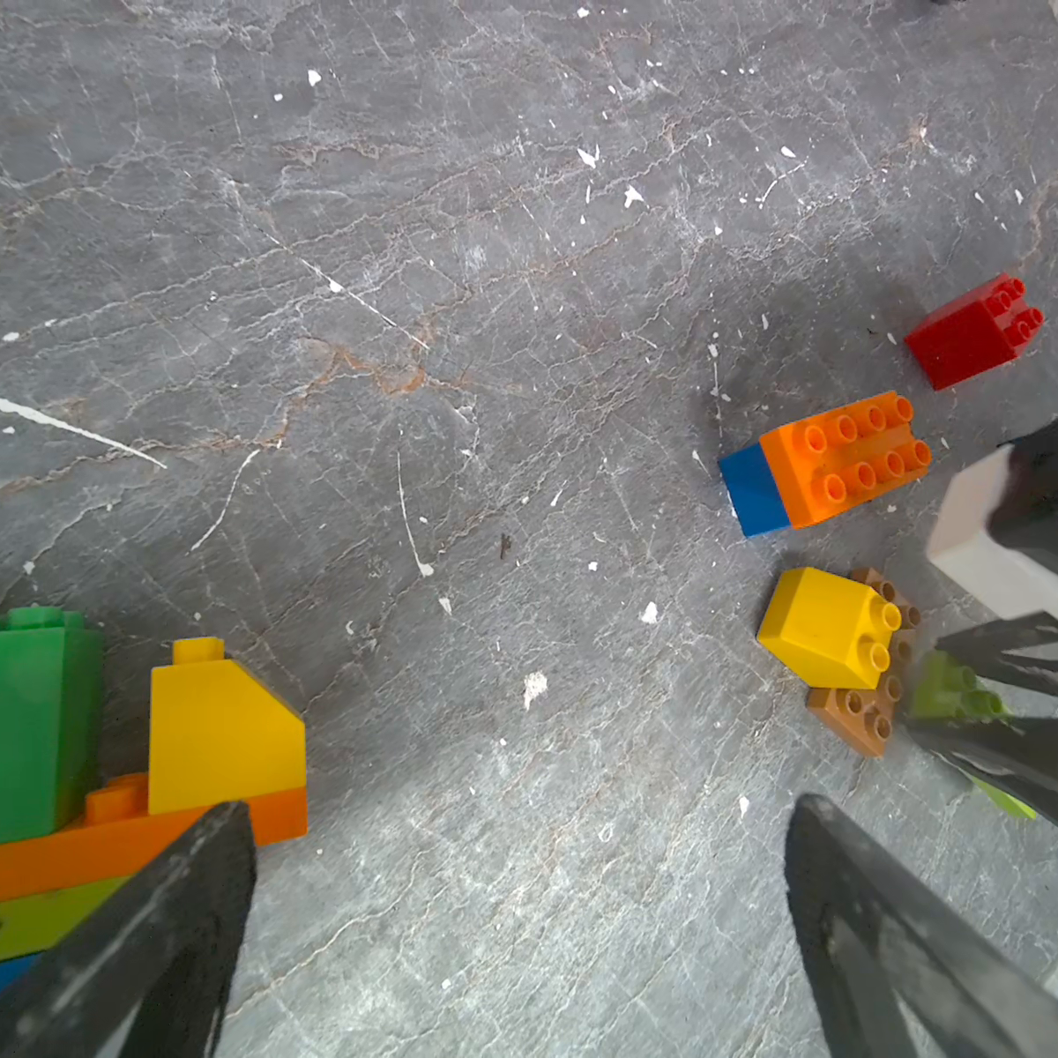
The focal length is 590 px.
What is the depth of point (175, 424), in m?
0.170
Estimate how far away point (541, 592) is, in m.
0.200
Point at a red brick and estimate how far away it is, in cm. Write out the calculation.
Location: (977, 331)
Edges: (957, 299), (996, 367)
Apparent size = √((996 - 957)² + (367 - 299)²) = 78 px
True size ≈ 3.5 cm
Distance from the camera = focal length · true size / apparent size = 590 · 3.5 / 78 = 26.5 cm
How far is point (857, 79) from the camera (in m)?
0.342
